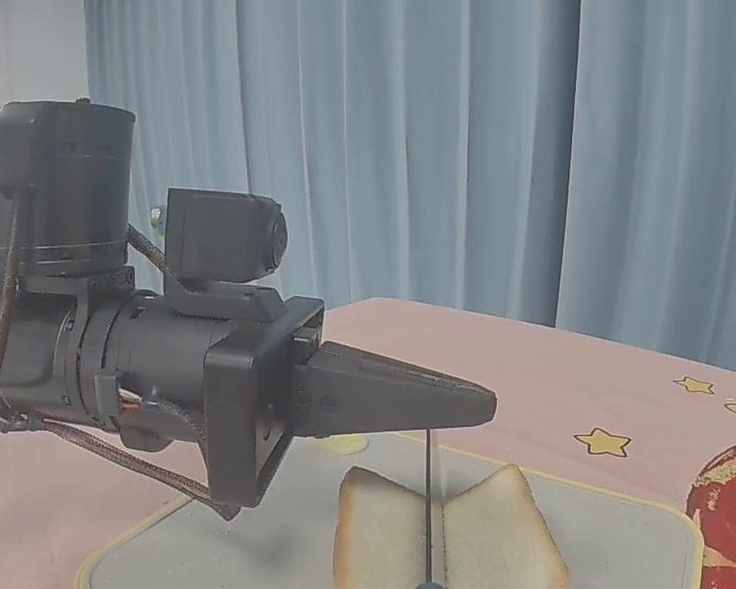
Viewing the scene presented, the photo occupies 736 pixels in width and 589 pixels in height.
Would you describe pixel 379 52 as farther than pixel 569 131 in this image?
Yes

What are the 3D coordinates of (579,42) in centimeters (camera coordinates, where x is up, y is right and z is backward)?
(50.9, 37.9, -85.4)

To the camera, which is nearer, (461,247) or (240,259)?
(240,259)

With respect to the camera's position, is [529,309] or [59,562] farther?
[529,309]

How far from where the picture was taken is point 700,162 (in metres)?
0.77

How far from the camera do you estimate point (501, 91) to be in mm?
1030

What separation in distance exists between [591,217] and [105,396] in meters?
0.95

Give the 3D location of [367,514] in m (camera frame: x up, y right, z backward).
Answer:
(-0.092, -0.002, -0.187)

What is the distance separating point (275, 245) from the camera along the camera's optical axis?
167 millimetres

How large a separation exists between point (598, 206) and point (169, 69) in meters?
1.97

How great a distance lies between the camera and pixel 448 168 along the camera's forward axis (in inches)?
46.84

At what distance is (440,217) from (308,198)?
0.52m

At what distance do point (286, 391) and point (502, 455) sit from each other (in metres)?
0.16

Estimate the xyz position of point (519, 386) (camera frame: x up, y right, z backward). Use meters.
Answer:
(-0.071, 0.122, -0.366)

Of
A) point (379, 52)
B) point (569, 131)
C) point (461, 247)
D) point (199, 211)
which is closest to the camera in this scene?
point (199, 211)

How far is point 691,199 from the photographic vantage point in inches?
30.96

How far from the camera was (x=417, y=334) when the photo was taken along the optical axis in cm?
51.6

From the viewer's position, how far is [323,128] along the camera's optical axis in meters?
1.49

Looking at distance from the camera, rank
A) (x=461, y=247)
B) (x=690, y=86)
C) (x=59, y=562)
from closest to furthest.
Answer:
(x=59, y=562) → (x=690, y=86) → (x=461, y=247)

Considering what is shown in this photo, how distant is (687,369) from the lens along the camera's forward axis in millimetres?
392

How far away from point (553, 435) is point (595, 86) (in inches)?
32.63

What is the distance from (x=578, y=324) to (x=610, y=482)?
79.9 centimetres

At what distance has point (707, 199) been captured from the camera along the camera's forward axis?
2.565 ft
